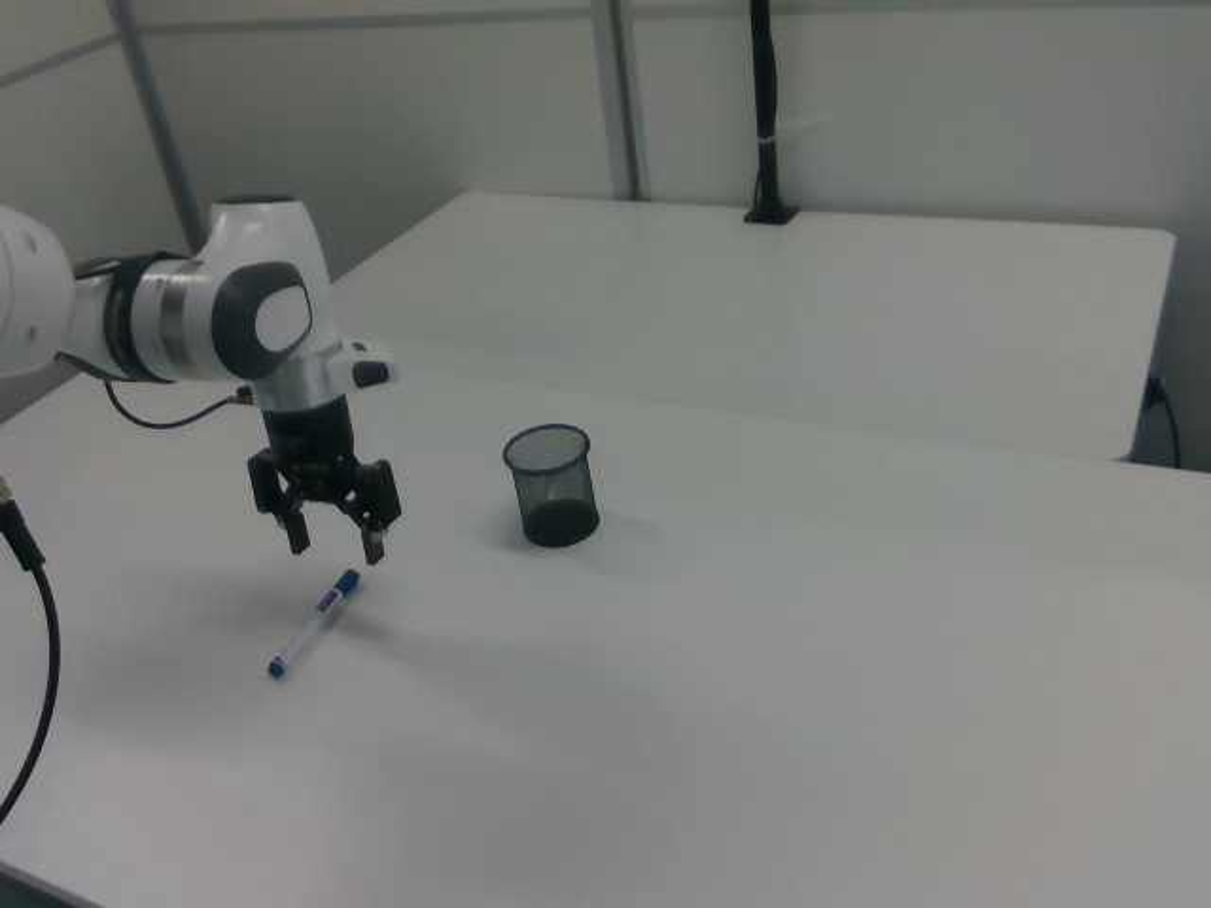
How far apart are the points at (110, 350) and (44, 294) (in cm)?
23.1
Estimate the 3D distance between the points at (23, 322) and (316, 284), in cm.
32.9
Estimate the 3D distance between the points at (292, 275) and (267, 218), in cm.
4.9
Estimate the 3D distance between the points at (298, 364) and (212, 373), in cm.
9.9
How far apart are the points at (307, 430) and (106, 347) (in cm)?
18.3
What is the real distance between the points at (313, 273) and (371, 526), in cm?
24.2
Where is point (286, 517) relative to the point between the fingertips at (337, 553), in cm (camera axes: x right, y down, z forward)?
-4.6, -3.6, -1.3
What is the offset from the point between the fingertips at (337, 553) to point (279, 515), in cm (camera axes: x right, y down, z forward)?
-5.3, -3.7, -1.2
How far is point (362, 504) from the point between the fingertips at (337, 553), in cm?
6.8
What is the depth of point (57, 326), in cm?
69.6
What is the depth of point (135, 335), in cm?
89.0
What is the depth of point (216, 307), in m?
0.869
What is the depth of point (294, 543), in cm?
111.7
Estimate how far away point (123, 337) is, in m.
0.894
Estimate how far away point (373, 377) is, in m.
1.027
